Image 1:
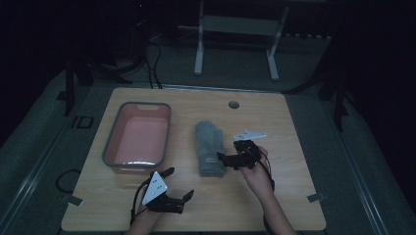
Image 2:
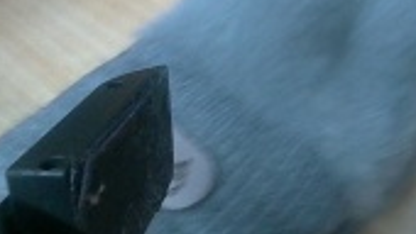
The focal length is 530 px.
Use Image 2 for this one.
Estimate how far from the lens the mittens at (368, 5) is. around 16.0 cm
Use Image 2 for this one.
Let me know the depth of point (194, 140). around 17.6 cm
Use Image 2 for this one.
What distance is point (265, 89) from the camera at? around 17.8 cm
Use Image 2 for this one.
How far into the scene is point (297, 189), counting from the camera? around 16.3 cm
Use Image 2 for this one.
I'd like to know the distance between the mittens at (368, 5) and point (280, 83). around 3.9 cm
